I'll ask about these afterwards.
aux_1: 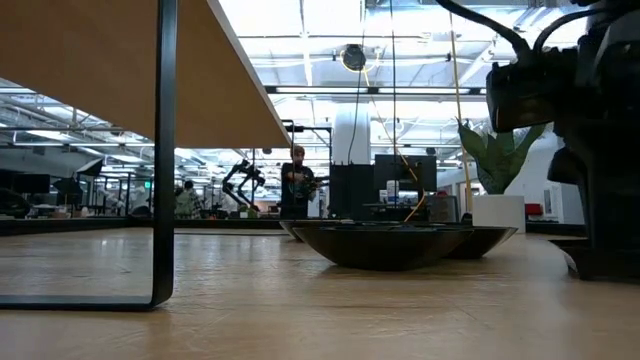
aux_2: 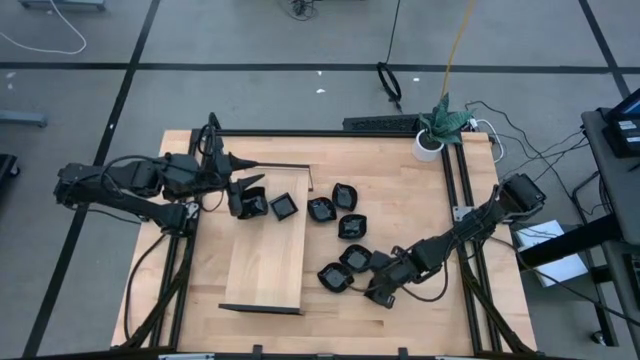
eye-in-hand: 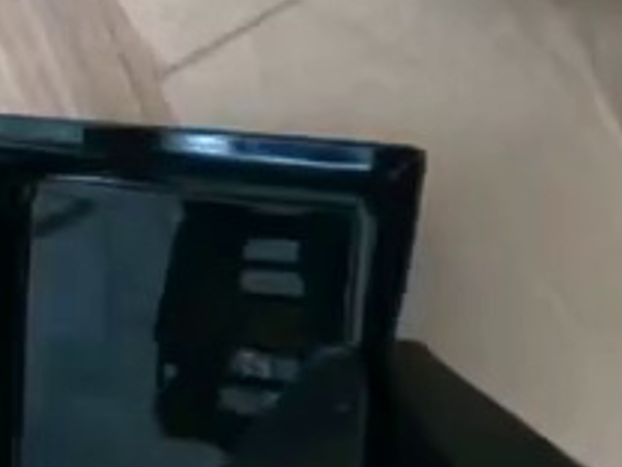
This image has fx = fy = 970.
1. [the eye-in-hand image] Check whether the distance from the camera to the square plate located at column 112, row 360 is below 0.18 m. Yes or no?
yes
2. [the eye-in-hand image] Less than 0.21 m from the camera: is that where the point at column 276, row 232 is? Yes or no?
yes
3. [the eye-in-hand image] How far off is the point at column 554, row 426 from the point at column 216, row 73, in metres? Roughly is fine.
0.06 m
